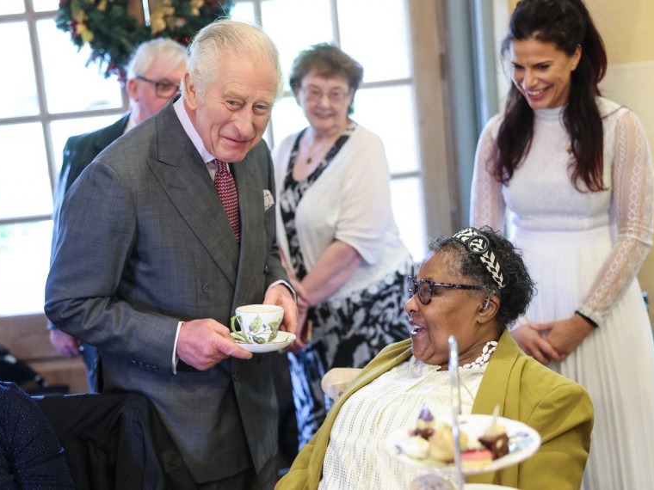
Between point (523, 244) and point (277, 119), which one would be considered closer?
point (523, 244)

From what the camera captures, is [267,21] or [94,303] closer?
[94,303]

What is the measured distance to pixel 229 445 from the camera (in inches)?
80.4

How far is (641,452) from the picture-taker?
7.60 feet

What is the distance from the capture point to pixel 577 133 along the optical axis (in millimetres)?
2340

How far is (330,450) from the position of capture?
6.18 feet

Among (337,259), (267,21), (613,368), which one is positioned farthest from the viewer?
(267,21)

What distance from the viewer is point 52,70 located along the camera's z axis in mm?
3644

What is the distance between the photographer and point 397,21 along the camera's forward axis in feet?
11.9

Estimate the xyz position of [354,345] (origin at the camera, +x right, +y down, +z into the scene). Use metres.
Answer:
(0.10, 0.37, 2.96)

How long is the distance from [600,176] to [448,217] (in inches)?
55.8

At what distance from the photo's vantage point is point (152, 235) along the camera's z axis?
1.92 m

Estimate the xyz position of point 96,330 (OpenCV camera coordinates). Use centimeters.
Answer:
(-54, 20, 187)

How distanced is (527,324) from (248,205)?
917 millimetres

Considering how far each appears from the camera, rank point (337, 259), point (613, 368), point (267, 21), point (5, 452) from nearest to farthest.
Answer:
1. point (5, 452)
2. point (613, 368)
3. point (337, 259)
4. point (267, 21)

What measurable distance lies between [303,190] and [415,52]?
3.53ft

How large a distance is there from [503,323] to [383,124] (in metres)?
1.90

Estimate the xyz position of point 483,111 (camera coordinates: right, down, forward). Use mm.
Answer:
(673, -577, 3422)

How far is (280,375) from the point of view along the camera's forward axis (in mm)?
3503

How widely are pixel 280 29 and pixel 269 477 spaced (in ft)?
7.06

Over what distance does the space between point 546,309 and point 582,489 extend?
0.54 metres

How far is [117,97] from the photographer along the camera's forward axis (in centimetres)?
368
